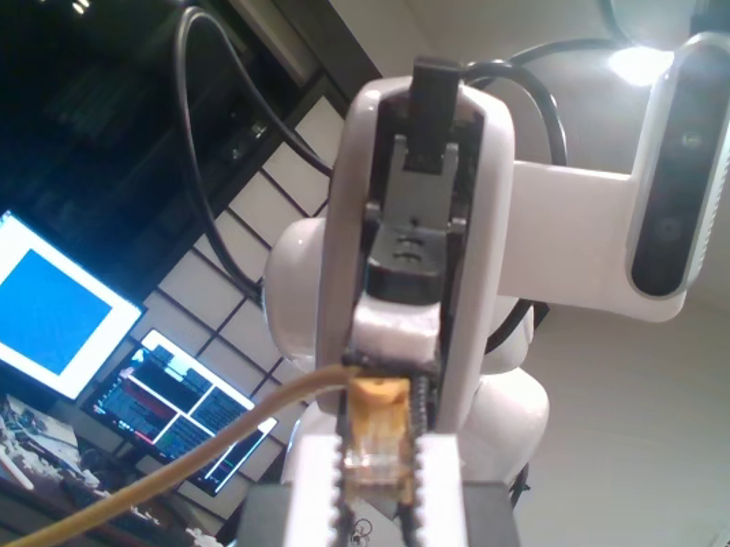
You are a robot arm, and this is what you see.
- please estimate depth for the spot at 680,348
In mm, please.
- approx. 3239 millimeters
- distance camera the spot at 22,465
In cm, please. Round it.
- approx. 171 centimeters
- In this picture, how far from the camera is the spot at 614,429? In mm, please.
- approx. 3153 millimeters
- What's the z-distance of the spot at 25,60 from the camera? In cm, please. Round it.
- approx. 263 centimeters
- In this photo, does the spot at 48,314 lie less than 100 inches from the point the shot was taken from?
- yes
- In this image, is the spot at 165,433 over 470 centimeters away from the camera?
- no
